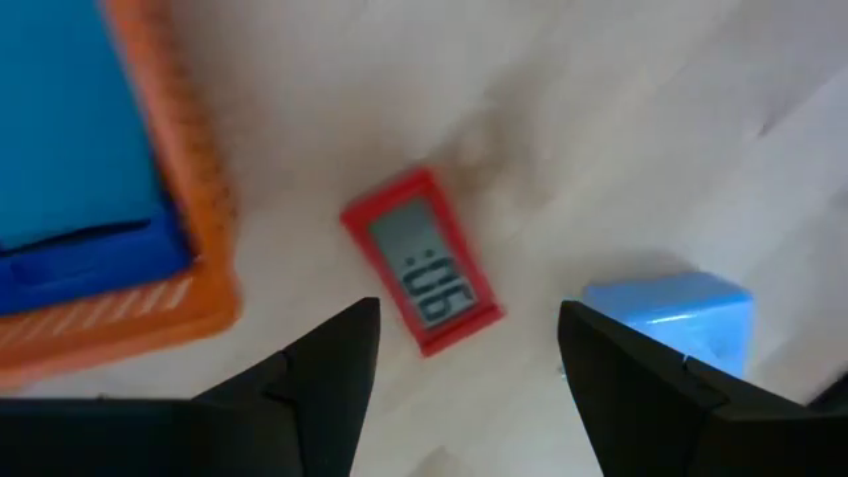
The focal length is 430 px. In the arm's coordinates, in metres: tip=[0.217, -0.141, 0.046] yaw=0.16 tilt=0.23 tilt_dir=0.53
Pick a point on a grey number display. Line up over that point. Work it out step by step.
Grey number display: pixel (422, 260)
Where the gripper would land: (428, 261)
Offset right in the picture ≈ -0.002 m
Offset up in the picture ≈ 0.001 m
Picture right, in the arm's axes = (cos(yaw), sin(yaw)) = (cos(0.16), sin(0.16)) = (0.987, 0.159)
Picture up, in the arm's axes = (-sin(yaw), cos(yaw)) = (-0.159, 0.987)
Move = offset right · picture right + offset up · picture up = -0.002 · (0.987, 0.159) + 0.001 · (-0.159, 0.987) = (-0.002, 0.001) m
New position = tip + move = (0.217, -0.141) + (-0.002, 0.001) = (0.215, -0.140) m
Distance to move = √((-0.002)² + 0.001²) = 0.002 m
Already lined up (within 0.02 m)? 0.002 < 0.02, so yes
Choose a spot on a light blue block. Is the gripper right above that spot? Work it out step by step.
Light blue block: pixel (669, 312)
Where the gripper would land: (428, 261)
Offset right in the picture ≈ 0.092 m
Offset up in the picture ≈ -0.021 m
Picture right, in the arm's axes = (cos(yaw), sin(yaw)) = (cos(0.16), sin(0.16)) = (0.987, 0.159)
Picture up, in the arm's axes = (-sin(yaw), cos(yaw)) = (-0.159, 0.987)
Move = offset right · picture right + offset up · picture up = 0.092 · (0.987, 0.159) + (-0.021) · (-0.159, 0.987) = (0.094, -0.006) m
New position = tip + move = (0.217, -0.141) + (0.094, -0.006) = (0.311, -0.147) m
Distance to move = √(0.094² + (-0.006)²) = 0.094 m
Lined up (within 0.02 m)? 0.094 ≥ 0.02, so no
